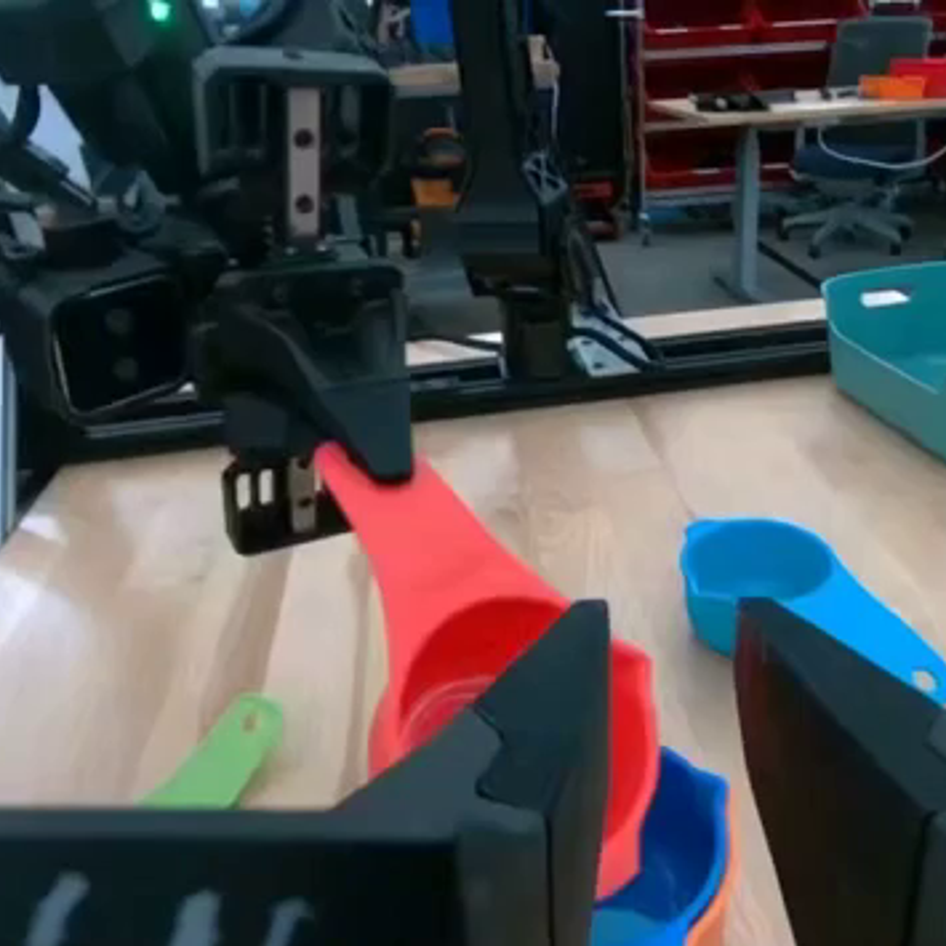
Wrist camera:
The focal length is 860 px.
> How far is the red cup at (470,608) in front of your fingers, counting only the direction they point? Measure in metres. Digits only.
0.100
> Work out how far left or right the red handle at (441,560) is from the claw. Measure in metres. Digits only. Positive means left.
0.049
> Looking at the image, is the light blue cup at (750,558) situated on the gripper's left or right?
right
> how far away is the red handle at (441,560) from the camera in this shot
Measure in metres. Digits only.
0.228
> Would the light blue cup at (750,558) remain out ahead of the end effector after it moves 0.15 m forward? Reply YES or NO.
YES
> Which way should the end effector shift to line up with the red cup at (470,608), left or right?
left
